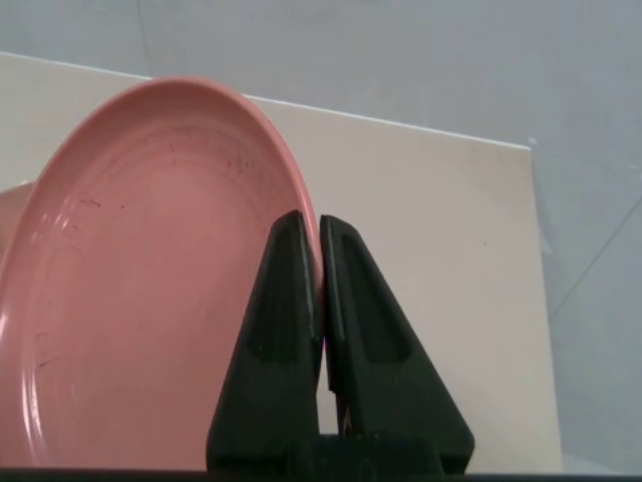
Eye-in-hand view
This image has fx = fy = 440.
In camera coordinates, point [459, 248] has a depth of 52.8 cm.
In camera coordinates, the plate at [150, 295] has a depth of 15.9 cm.
In camera coordinates, point [361, 210] has a depth of 55.2 cm.
In camera coordinates, point [310, 283] has a depth of 9.6 cm.
In camera coordinates, point [573, 79] has a depth of 54.3 cm.
In camera coordinates, point [185, 453] has a depth of 13.6 cm.
The range offset of point [581, 434] beyond point [359, 417] is 89.4 cm.
